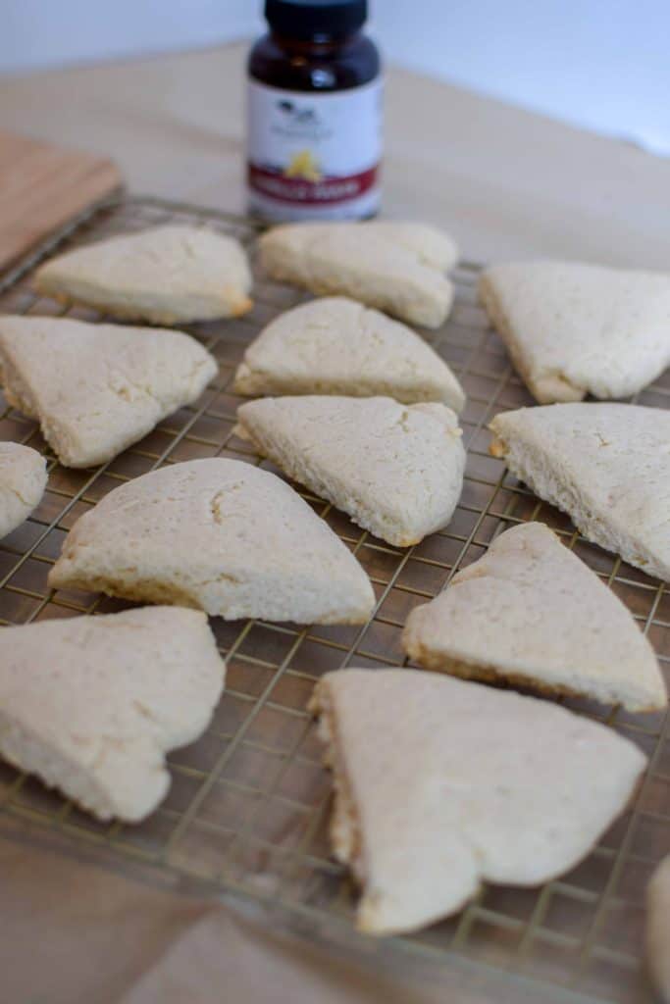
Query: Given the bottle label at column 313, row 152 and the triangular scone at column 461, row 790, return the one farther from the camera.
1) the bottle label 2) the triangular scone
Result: 1) the bottle label
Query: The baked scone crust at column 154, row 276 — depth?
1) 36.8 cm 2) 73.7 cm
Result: 2) 73.7 cm
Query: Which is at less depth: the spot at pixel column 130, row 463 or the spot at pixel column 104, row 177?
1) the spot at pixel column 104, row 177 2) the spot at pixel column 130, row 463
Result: 2) the spot at pixel column 130, row 463
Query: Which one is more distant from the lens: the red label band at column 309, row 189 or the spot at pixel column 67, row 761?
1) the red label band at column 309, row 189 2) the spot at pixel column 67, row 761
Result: 1) the red label band at column 309, row 189
